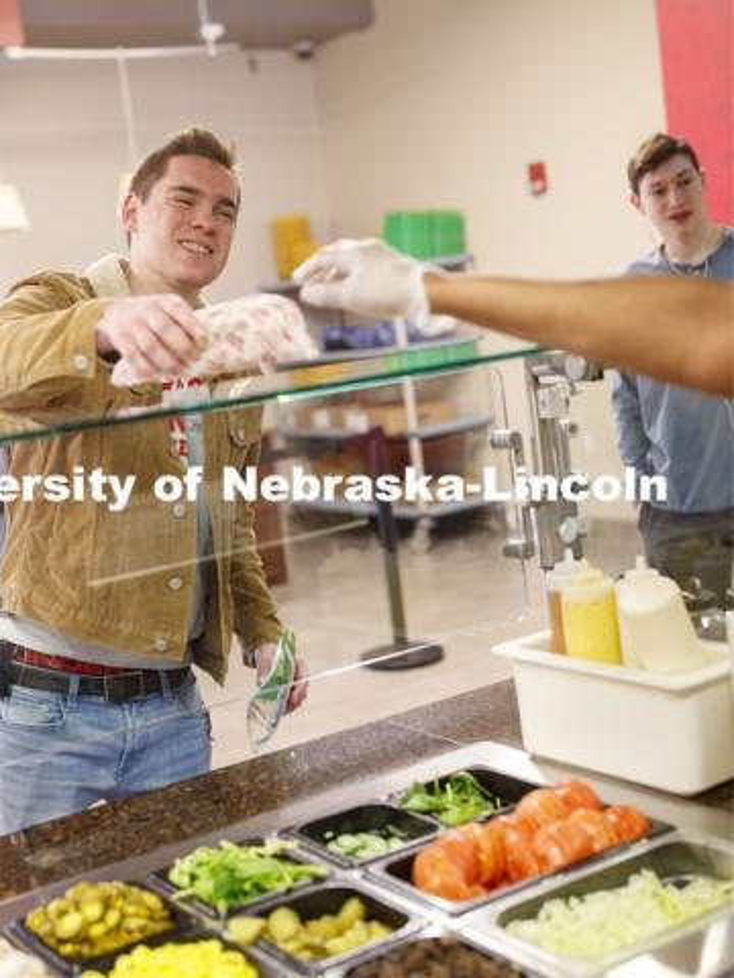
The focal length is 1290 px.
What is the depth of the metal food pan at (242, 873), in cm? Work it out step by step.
Edges: (157, 873), (328, 870)
Actual size ~ 19.2 cm
Size in the image = sqrt((328 - 157)**2 + (873 - 870)**2) = 171 px
Distance from the camera = focal length * actual size / size in the image = 1290 * 19.2 / 171 = 144.8 cm
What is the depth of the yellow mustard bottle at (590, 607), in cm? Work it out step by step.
Edges: (584, 562), (594, 662)
Actual size ~ 13.2 cm
Size in the image = sqrt((594 - 584)**2 + (662 - 562)**2) = 100 px
Distance from the camera = focal length * actual size / size in the image = 1290 * 13.2 / 100 = 170.3 cm
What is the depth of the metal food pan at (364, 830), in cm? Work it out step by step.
Edges: (290, 830), (437, 827)
Actual size ~ 18.4 cm
Size in the image = sqrt((437 - 290)**2 + (830 - 827)**2) = 147 px
Distance from the camera = focal length * actual size / size in the image = 1290 * 18.4 / 147 = 161.5 cm
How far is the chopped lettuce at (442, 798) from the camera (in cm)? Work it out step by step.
Edges: (399, 807), (483, 785)
Actual size ~ 11.2 cm
Size in the image = sqrt((483 - 399)**2 + (807 - 785)**2) = 87 px
Distance from the camera = focal length * actual size / size in the image = 1290 * 11.2 / 87 = 166.1 cm
